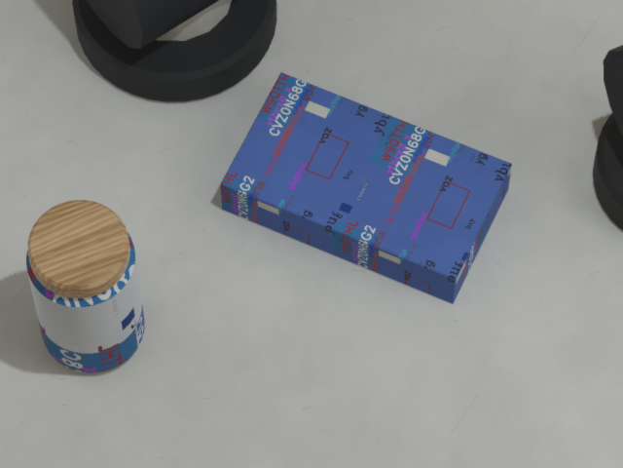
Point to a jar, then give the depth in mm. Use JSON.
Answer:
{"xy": [86, 286], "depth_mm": 1541}

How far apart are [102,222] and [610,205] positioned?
0.345m

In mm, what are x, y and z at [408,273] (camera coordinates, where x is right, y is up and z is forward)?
(63, -26, 1660)

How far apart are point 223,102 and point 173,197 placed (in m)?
0.079

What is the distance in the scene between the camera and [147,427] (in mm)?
1631

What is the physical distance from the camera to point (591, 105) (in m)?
1.738

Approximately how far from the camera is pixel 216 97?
1.742 m

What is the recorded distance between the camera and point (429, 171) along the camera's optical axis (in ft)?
5.490

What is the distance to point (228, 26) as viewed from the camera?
172.7cm

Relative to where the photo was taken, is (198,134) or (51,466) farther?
(198,134)

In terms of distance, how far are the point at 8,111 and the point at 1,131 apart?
16mm

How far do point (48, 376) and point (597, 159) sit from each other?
0.385 meters

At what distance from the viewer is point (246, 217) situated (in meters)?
1.696

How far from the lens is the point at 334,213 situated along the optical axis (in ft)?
5.444

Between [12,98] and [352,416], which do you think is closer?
[352,416]

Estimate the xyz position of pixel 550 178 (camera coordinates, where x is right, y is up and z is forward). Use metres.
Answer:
(0.160, 0.037, 1.713)

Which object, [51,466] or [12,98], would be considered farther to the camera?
[12,98]

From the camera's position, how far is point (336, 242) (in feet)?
5.471
